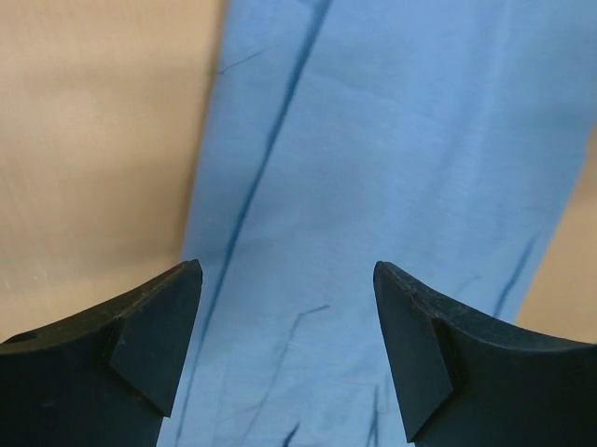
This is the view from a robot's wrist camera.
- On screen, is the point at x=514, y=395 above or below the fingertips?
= below
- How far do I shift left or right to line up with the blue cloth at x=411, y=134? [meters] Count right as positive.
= 0.066
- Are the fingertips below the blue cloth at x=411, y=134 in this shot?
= yes
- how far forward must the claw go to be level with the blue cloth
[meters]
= 0.082
